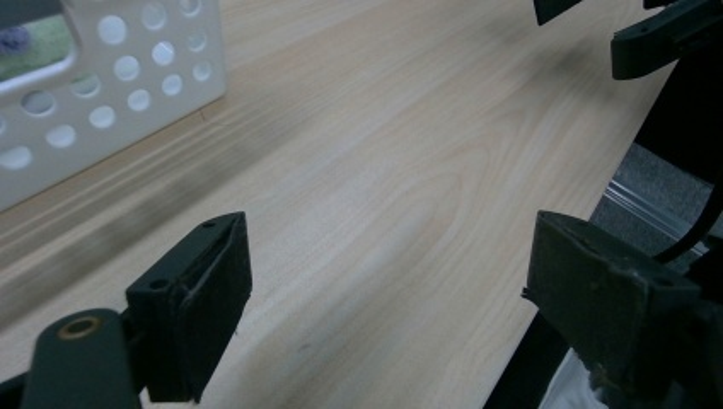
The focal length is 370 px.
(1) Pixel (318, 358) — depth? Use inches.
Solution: Looking through the camera, pixel (318, 358) is about 5.0 in away.
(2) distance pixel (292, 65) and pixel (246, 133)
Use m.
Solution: The direct distance between pixel (292, 65) and pixel (246, 133) works out to 0.060 m.
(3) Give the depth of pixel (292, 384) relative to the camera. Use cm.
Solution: Pixel (292, 384) lies at roughly 12.1 cm from the camera.
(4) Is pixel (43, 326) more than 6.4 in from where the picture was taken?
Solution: no
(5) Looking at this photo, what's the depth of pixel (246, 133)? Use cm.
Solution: Pixel (246, 133) sits 17.7 cm from the camera.
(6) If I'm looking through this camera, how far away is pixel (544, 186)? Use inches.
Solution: From the viewpoint of this photo, pixel (544, 186) is 7.7 in away.
